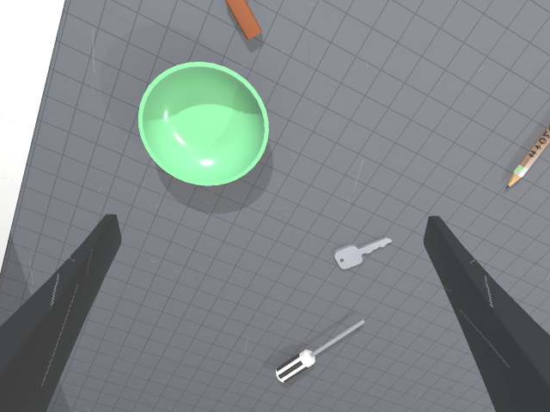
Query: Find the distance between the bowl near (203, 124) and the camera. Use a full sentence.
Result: The bowl near (203, 124) sits 33.0 centimeters from the camera.
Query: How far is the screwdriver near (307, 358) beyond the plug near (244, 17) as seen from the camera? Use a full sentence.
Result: Along the optical axis, the screwdriver near (307, 358) lies beyond the plug near (244, 17) by 16.0 centimeters.
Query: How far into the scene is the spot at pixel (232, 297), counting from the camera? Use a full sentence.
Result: Seen from the camera, the spot at pixel (232, 297) lies at a depth of 42.5 centimeters.
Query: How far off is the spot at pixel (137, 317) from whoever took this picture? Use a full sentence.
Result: In camera coordinates, the spot at pixel (137, 317) has a depth of 43.6 centimeters.
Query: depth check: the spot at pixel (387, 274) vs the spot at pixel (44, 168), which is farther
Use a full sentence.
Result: Of the spot at pixel (387, 274) and the spot at pixel (44, 168), the camera is farther from the spot at pixel (387, 274).
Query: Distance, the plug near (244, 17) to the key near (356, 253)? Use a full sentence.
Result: The plug near (244, 17) and the key near (356, 253) sit about 22.2 centimeters from each other.
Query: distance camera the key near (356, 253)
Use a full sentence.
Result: From where the picture was taken, the key near (356, 253) is about 39.6 centimeters away.
